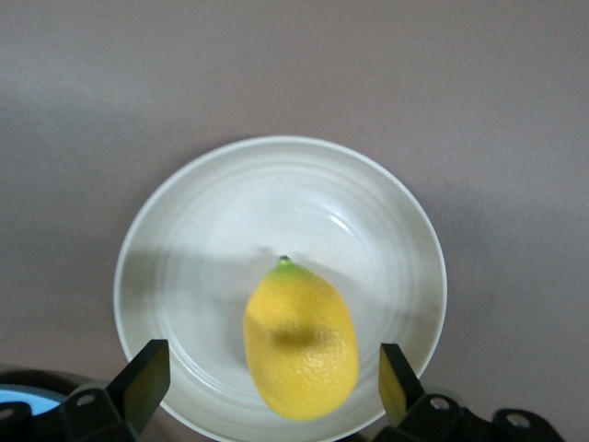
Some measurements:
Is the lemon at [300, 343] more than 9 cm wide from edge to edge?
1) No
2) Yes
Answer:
1) No
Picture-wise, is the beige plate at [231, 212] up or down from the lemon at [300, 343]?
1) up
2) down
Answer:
1) up
